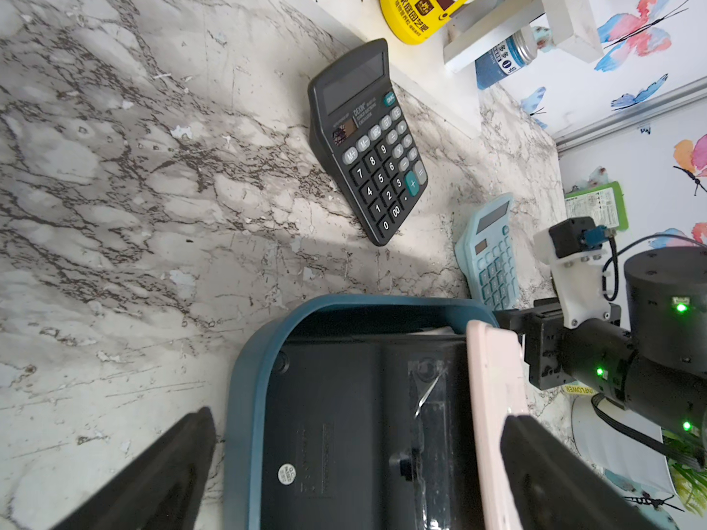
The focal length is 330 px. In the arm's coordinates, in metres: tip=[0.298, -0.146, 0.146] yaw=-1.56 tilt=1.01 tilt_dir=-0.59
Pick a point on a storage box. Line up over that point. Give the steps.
Storage box: at (239, 402)
Spot straight below the gripper: (250, 403)
Error right in the picture: about 0.008 m, after correcting for the viewing angle (in raw pixels, the point is left of the landing spot)
Error up in the picture: about -0.003 m
Picture right, in the arm's axes = (cos(yaw), sin(yaw)) = (cos(-1.56), sin(-1.56)) = (0.011, -1.000)
Picture up, in the arm's axes = (-sin(yaw), cos(yaw)) = (1.000, 0.011)
Move = error right * picture right + error up * picture up = 0.008 * (0.011, -1.000) + (-0.003) * (1.000, 0.011) = (-0.003, -0.008) m
Goal = tip + move = (0.298, -0.146) + (-0.003, -0.008) = (0.295, -0.154) m
Distance to move = sqrt((-0.003)^2 + (-0.008)^2) = 0.009 m
Lined up to begin with (within 0.02 m)? 0.009 < 0.02, so yes
